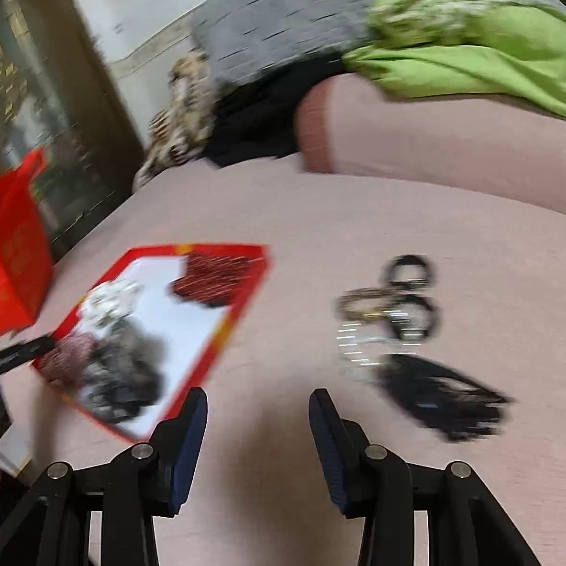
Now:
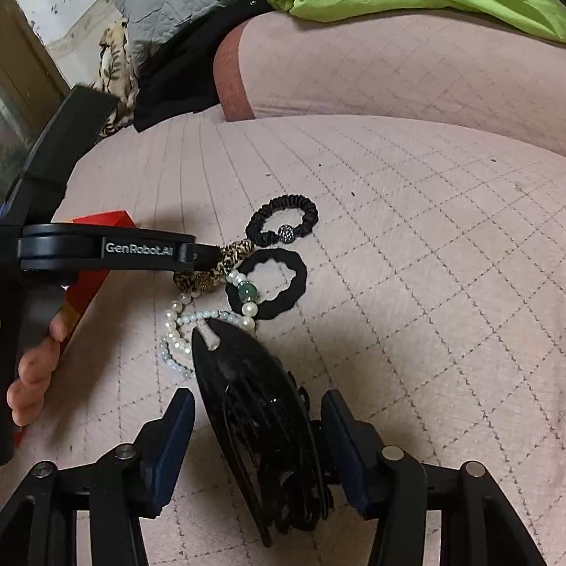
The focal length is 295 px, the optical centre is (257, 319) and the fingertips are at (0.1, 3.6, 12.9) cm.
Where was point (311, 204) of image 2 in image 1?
[427, 263]
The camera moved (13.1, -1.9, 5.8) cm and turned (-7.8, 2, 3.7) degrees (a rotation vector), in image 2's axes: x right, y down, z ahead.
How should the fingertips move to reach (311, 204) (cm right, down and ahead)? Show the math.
In image 1: (427, 263)
Lens distortion: too large to triangulate
Depth by eye ≈ 21.7 cm
Right of the camera ≈ 4.3 cm
Down from the camera ≈ -9.0 cm
From the fingertips = (right, down, depth) - fingertips = (4.3, -9.0, 21.7) - (0.1, 3.6, 12.9) = (4.2, -12.6, 8.8) cm
Between the fingers? no
